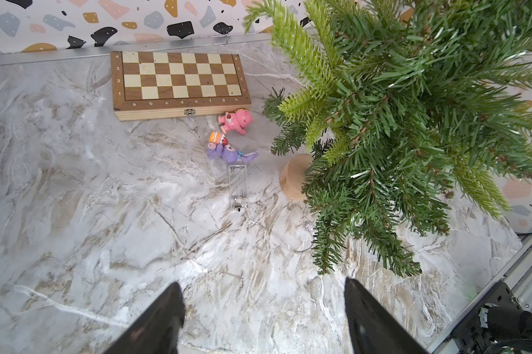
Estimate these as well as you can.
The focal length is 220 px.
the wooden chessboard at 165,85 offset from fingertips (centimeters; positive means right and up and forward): [-18.2, 4.0, 35.4]
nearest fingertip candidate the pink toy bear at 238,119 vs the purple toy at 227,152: purple toy
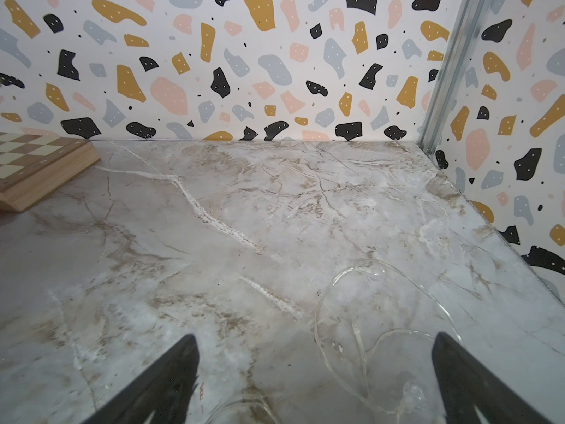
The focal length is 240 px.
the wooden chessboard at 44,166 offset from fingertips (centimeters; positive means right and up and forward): [-32.9, 0.4, 21.1]
